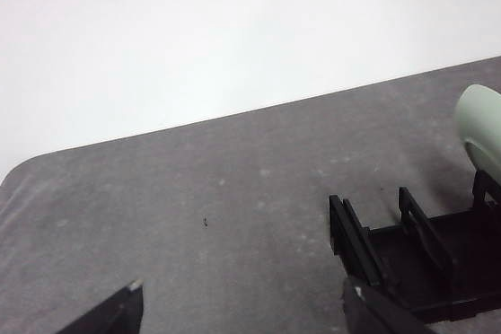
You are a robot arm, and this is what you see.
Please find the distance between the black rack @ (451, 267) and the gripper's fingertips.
Distance from the fingertips to the black rack @ (451, 267): 280 millimetres.
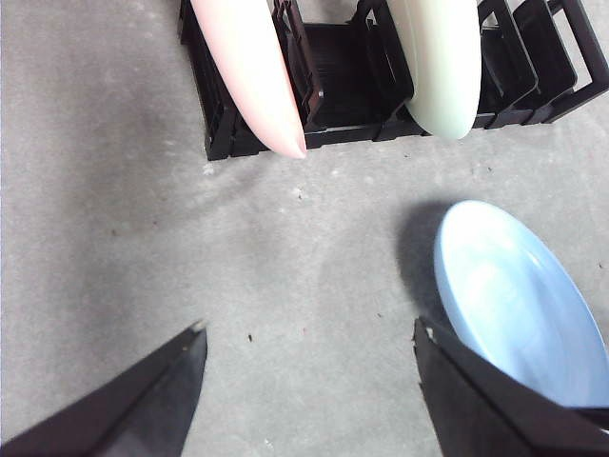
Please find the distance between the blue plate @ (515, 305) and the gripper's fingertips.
Distance from the fingertips to the blue plate @ (515, 305): 353 millimetres.
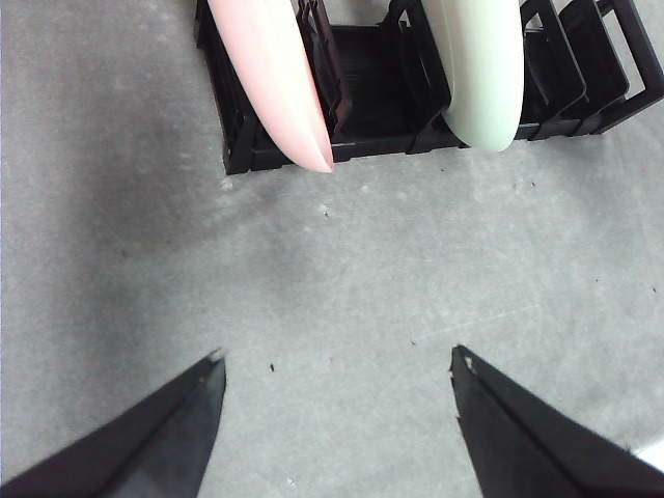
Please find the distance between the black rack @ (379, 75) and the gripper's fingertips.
Distance from the fingertips to the black rack @ (379, 75): 344 millimetres.
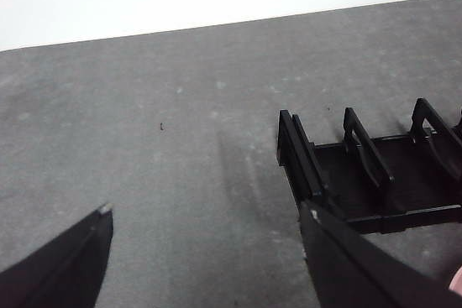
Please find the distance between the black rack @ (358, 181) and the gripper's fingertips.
Distance from the fingertips to the black rack @ (358, 181): 345 millimetres.
